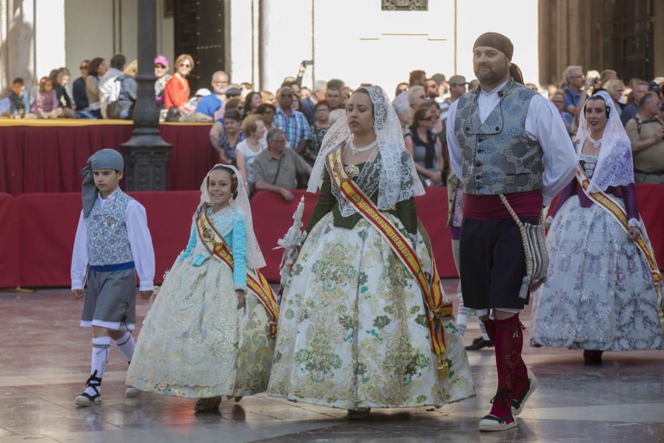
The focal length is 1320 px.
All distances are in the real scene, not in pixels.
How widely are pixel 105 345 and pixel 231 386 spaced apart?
0.94 metres

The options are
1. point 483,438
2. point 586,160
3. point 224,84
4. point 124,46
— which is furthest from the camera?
point 124,46

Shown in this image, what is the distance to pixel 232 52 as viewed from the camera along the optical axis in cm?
2234

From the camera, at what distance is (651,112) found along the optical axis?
13797mm

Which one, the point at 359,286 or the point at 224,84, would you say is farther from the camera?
the point at 224,84

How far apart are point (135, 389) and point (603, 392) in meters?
2.80

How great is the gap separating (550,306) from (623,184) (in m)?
1.00

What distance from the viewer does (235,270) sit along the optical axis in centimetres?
740

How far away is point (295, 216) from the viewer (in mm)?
7363

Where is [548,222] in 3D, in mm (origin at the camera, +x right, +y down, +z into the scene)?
(1600, 10, 9719)

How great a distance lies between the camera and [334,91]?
15.6 meters

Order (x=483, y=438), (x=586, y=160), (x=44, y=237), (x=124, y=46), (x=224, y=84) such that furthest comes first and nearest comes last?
(x=124, y=46)
(x=224, y=84)
(x=44, y=237)
(x=586, y=160)
(x=483, y=438)

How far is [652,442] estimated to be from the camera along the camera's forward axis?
252 inches

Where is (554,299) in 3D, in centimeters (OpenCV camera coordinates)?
(157, 55, 928)

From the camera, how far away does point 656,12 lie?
87.9 feet

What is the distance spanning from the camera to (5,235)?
1300 cm

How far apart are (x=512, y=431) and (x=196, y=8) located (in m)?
21.3

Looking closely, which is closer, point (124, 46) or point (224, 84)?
point (224, 84)

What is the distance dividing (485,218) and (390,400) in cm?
107

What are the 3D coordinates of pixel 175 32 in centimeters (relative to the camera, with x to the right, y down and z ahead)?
(-348, -420, 2931)

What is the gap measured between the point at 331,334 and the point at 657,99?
778cm

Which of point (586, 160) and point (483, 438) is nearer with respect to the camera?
point (483, 438)

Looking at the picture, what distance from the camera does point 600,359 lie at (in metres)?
9.29
